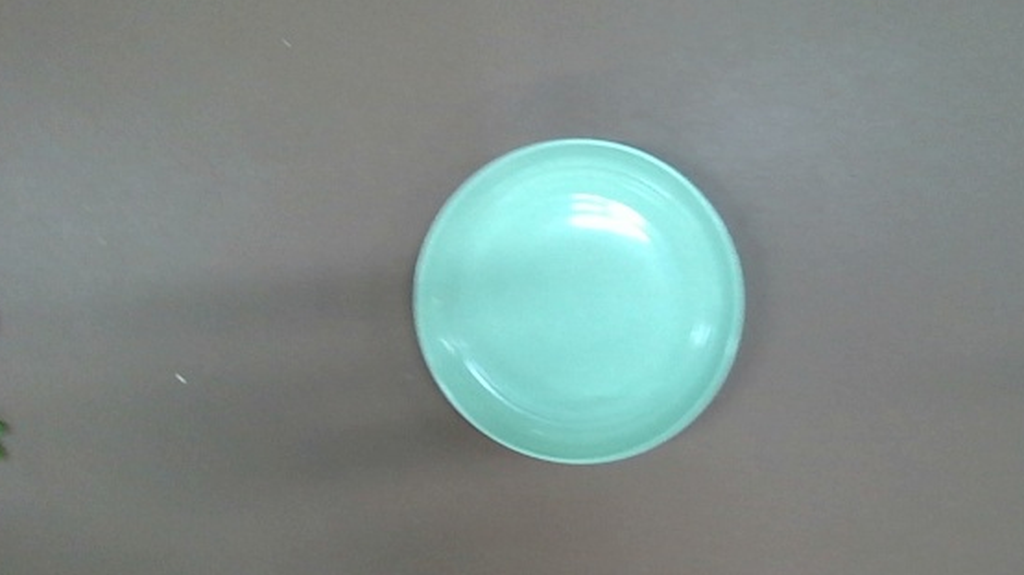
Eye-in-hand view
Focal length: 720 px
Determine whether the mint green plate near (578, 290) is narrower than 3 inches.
No.

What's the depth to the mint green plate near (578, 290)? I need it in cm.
45.4

